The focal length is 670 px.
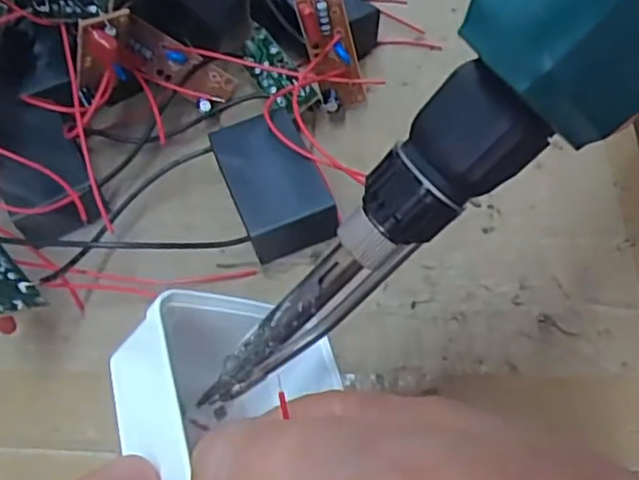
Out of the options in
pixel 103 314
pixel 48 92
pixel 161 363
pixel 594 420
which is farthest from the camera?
pixel 48 92

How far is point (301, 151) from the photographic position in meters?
0.220

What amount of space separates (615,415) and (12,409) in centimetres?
17.2

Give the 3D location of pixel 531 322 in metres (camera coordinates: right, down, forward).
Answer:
(0.063, 0.025, 0.200)

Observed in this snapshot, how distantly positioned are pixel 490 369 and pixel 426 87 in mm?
118

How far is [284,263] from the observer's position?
0.720ft

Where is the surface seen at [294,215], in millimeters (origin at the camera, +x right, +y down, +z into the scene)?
(-8, -8, 209)

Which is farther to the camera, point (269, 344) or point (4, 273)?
point (4, 273)

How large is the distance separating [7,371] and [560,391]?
16.4 centimetres

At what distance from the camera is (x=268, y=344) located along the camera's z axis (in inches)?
6.08

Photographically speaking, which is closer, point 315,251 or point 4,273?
point 4,273

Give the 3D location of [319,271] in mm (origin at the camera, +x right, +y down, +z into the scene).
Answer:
(0, 7, 148)

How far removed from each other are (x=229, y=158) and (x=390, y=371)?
0.088 metres

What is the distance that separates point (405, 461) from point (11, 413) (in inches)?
5.69

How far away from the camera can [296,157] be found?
0.722ft

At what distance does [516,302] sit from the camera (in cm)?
20.4

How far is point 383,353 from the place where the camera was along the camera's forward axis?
0.197 m

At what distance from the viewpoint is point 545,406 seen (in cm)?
18.6

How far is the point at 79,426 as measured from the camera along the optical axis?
0.637 ft

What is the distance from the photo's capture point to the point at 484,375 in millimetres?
192

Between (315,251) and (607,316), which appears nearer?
(607,316)

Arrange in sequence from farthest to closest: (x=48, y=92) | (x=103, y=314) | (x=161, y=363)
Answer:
(x=48, y=92) → (x=103, y=314) → (x=161, y=363)

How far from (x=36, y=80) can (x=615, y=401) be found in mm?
217
